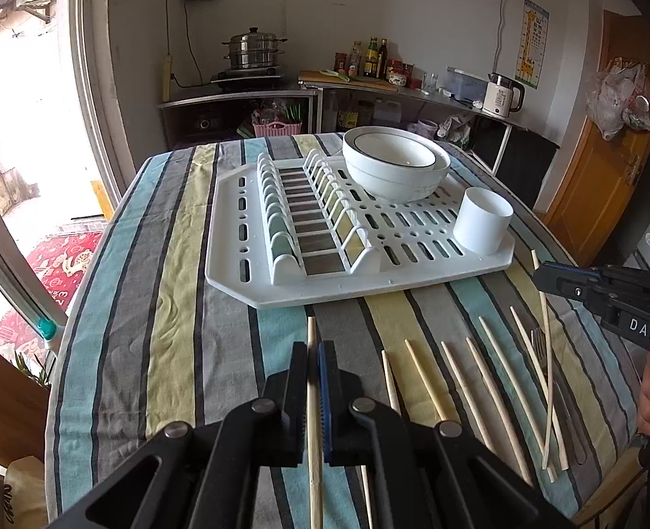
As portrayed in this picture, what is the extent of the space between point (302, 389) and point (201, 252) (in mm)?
256

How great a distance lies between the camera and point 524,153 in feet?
4.75

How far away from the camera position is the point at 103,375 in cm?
18.0

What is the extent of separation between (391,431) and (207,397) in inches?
6.89

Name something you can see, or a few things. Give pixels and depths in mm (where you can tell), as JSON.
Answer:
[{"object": "pot", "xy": [252, 46], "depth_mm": 968}, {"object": "kettle", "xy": [501, 92], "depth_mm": 992}, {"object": "fork", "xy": [539, 345], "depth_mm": 237}, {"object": "wooden chopstick", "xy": [312, 328]}]

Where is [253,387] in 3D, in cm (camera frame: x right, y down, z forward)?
(-5.5, 9.5, 19.8)

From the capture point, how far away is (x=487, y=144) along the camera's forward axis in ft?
4.59

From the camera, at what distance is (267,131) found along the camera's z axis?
1.16 m

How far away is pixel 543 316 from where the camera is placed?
10.49 inches

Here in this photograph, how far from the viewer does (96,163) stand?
2.663ft

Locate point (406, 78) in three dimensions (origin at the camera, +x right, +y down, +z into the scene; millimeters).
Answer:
(448, -1008, 1234)

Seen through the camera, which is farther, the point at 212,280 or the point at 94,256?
the point at 94,256

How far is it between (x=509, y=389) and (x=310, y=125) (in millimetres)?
1234

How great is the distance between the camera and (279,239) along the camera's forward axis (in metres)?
0.27

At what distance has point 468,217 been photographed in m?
0.30

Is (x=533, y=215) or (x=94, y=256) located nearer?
(x=94, y=256)

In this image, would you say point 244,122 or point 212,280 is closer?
point 212,280

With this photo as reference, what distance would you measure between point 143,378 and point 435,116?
187.5cm
